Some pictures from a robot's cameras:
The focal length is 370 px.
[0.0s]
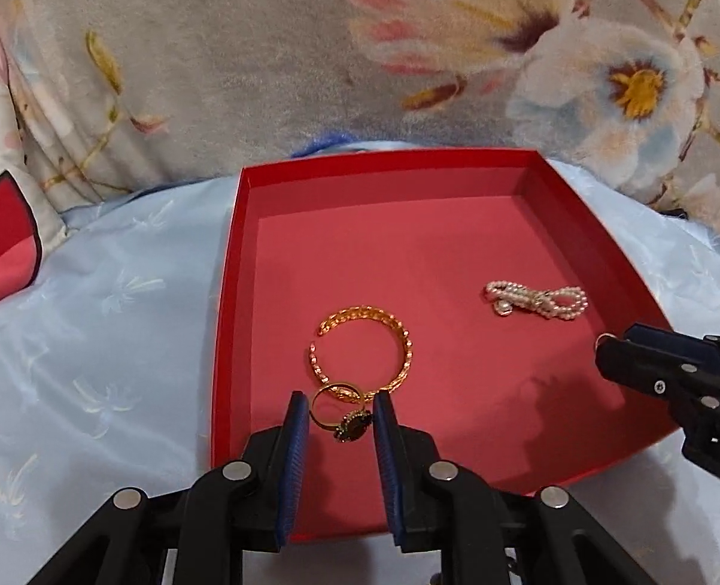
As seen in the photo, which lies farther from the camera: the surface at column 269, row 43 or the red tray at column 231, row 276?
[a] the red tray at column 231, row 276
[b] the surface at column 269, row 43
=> [b]
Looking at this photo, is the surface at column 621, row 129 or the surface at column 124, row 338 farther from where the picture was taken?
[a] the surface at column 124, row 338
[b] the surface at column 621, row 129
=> [b]
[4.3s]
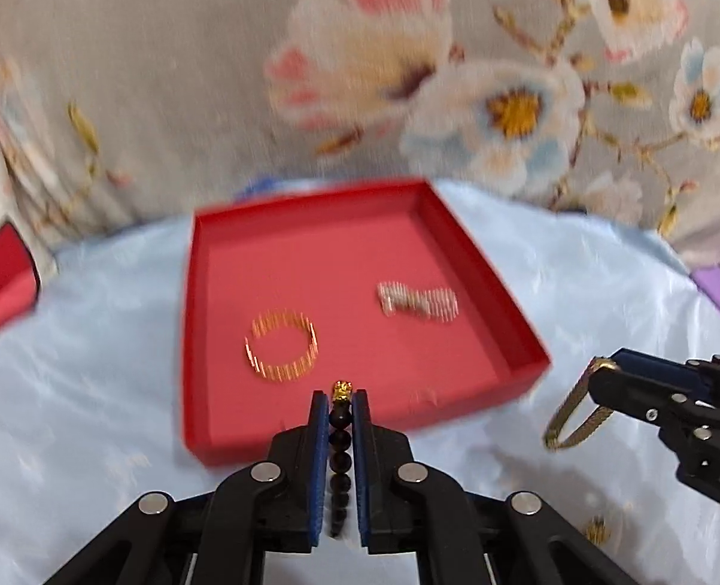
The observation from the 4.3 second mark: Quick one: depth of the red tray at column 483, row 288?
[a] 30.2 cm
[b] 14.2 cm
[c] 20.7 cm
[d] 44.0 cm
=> [a]
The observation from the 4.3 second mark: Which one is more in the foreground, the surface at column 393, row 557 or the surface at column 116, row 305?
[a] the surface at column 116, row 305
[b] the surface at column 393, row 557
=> [b]
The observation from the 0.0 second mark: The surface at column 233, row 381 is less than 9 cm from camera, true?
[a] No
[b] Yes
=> [a]
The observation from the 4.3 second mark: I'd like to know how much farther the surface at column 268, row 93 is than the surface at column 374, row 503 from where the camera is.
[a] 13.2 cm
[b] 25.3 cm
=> [b]
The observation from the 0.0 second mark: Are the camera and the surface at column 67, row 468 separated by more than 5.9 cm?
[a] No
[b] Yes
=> [b]
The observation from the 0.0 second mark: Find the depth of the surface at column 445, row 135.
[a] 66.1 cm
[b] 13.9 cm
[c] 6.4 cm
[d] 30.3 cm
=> [d]
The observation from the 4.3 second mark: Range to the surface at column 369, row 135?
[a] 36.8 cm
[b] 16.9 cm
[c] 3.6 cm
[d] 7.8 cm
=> [a]
